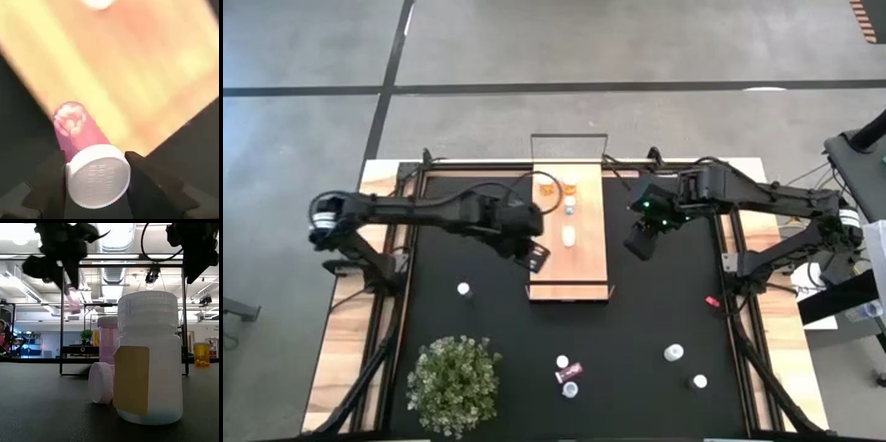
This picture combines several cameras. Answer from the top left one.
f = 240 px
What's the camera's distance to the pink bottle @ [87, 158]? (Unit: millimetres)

~87 mm.

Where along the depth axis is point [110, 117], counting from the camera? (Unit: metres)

~0.232 m.

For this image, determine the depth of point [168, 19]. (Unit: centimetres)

~24.9 cm.

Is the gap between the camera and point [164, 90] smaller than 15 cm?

No.

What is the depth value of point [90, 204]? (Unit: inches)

~3.6 in.

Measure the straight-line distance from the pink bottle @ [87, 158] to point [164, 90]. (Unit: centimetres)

~18.1 cm.

